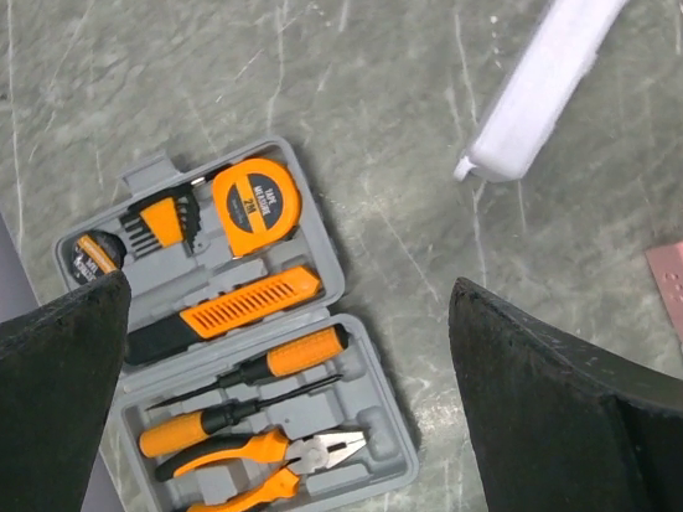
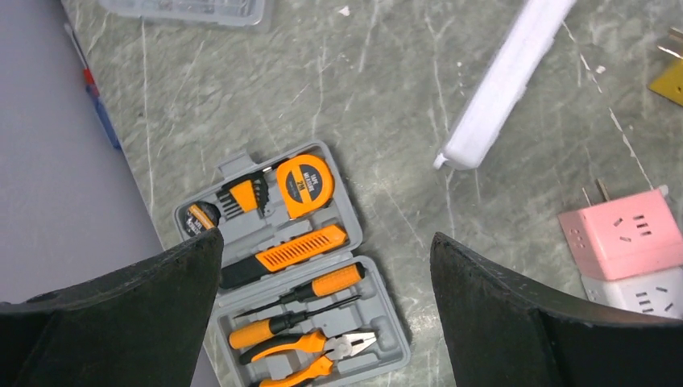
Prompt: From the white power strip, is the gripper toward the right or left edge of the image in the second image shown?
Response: Left.

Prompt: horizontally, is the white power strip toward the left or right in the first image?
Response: Right.

